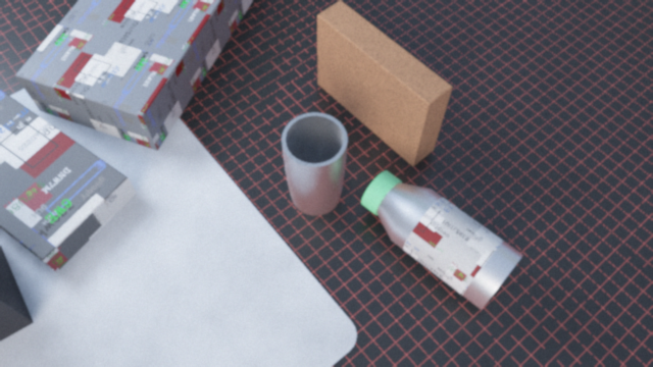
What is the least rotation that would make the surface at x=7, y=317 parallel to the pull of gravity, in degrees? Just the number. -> 0
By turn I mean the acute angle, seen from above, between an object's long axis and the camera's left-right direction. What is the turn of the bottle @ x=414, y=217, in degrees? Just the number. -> 41
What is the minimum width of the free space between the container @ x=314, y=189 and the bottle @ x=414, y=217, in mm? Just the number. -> 17
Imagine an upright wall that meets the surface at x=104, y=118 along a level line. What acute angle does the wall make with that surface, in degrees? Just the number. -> 0
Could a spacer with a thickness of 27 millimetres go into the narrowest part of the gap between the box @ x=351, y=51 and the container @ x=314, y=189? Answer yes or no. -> yes
